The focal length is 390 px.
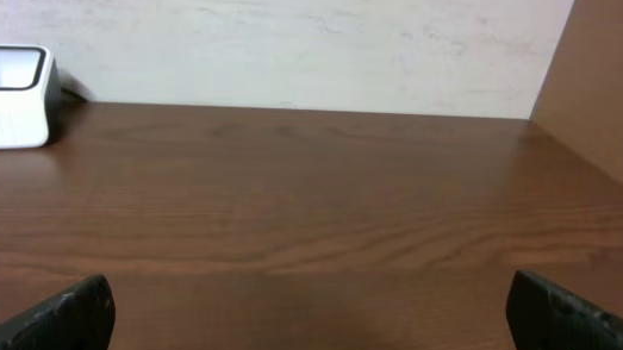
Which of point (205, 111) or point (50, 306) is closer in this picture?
point (50, 306)

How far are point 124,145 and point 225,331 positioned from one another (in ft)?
0.98

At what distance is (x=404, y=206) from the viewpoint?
1.375 ft

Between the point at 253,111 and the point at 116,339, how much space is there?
40.0cm

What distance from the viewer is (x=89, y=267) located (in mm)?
300

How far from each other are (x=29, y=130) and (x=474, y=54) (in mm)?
619

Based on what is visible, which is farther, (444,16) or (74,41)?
(444,16)

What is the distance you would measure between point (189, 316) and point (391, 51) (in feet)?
1.56

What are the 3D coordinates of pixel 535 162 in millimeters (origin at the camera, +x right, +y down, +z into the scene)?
(317, -18, 548)

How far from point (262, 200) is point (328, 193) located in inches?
2.87

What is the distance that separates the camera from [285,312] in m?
0.29

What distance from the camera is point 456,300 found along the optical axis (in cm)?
31.3

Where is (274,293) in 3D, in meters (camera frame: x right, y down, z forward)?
(-0.029, 0.092, 0.300)

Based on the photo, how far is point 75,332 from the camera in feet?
0.25

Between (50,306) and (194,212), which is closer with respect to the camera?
(50,306)

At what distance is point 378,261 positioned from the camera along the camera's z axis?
1.122ft

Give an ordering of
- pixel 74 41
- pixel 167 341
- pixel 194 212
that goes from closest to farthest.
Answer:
pixel 167 341 → pixel 194 212 → pixel 74 41

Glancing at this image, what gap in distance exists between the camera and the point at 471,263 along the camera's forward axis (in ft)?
1.16

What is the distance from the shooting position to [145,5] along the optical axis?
0.50 m

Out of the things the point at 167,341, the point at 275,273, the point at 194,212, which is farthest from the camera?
the point at 194,212

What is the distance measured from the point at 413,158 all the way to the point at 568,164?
235mm

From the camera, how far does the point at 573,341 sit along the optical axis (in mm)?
76

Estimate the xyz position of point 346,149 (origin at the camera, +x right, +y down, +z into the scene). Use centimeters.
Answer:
(4.6, -3.4, 51.7)
